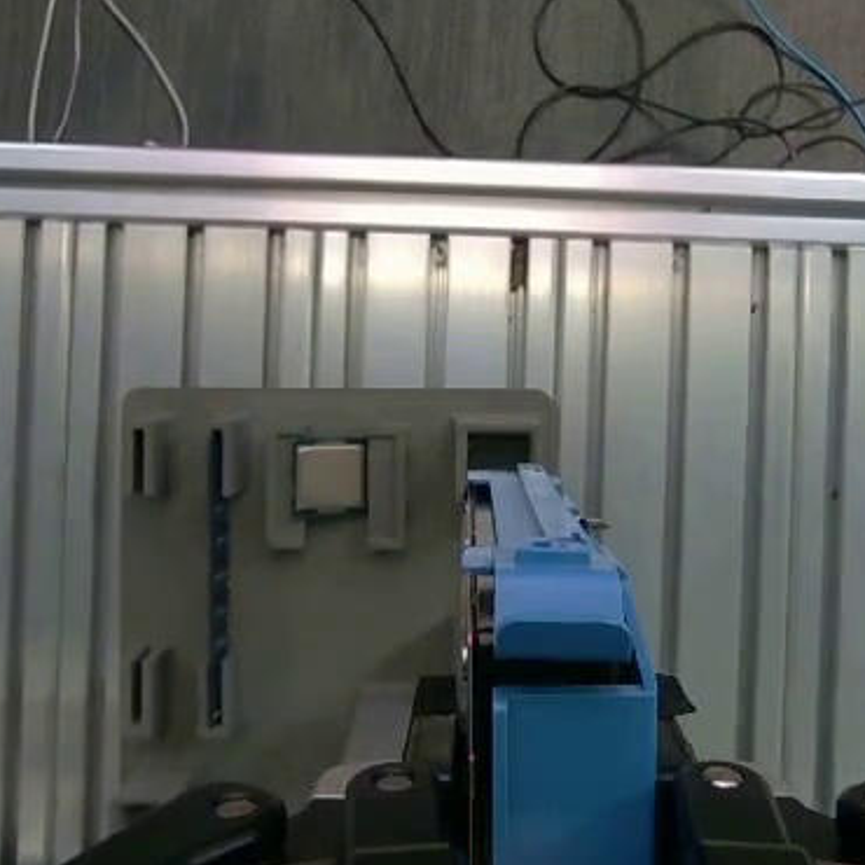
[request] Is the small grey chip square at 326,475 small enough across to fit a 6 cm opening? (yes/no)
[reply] Yes
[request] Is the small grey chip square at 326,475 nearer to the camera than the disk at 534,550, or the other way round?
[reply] disk
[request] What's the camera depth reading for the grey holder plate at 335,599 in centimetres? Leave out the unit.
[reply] 44.6
